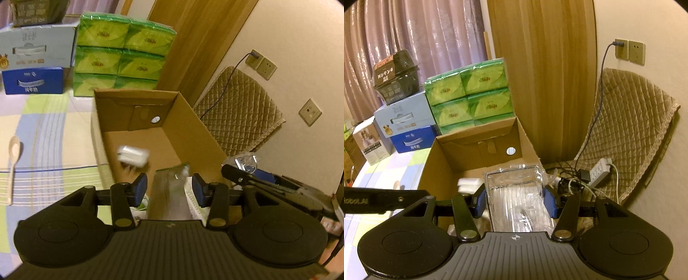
Q: Of the open cardboard box at (439, 163) and the power strip at (600, 170), which has the smaller depth?
A: the open cardboard box
Q: the camera and the spot at pixel (529, 42) more than 0.3 meters apart?
A: yes
Q: Tell me how far into the scene the quilted cushion at (630, 134) sits, measured from the camera. No need to be exact.
A: approximately 0.50 meters
